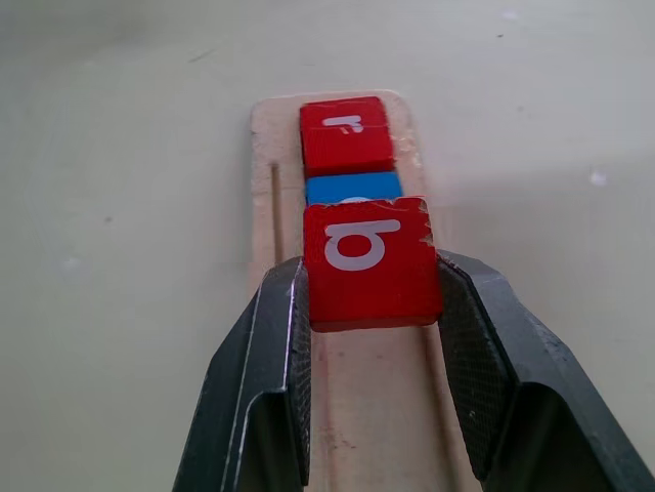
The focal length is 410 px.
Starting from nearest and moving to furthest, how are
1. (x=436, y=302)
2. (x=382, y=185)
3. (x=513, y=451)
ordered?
(x=513, y=451), (x=436, y=302), (x=382, y=185)

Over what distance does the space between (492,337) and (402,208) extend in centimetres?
4.4

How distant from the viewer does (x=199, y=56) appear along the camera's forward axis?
0.16 meters

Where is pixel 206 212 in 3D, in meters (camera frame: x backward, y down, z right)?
(-0.128, -0.010, -0.037)

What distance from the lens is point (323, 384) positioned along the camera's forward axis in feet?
0.34

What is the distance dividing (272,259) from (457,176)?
2.59 inches

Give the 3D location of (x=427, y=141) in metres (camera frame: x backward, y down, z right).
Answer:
(-0.138, -0.035, 0.036)

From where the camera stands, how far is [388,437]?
0.10 meters

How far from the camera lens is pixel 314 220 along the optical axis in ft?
0.33

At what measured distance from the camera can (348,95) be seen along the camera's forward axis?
15.1cm

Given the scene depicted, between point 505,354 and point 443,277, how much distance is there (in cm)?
2.7

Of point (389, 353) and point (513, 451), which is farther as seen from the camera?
point (389, 353)

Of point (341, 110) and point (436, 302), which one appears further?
point (341, 110)

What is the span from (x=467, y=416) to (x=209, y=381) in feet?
0.15

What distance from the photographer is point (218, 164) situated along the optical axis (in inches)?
5.37

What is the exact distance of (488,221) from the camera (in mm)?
124

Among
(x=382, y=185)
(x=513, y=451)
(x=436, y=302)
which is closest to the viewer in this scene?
(x=513, y=451)

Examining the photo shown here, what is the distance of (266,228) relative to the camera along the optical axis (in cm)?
12.6

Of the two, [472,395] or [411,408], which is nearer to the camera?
[472,395]

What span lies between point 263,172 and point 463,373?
91 mm

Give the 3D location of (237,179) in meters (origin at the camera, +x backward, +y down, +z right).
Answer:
(-0.134, -0.022, -0.028)

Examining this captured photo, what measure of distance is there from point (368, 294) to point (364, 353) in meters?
0.02

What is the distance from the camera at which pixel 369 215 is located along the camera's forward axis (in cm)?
10.0
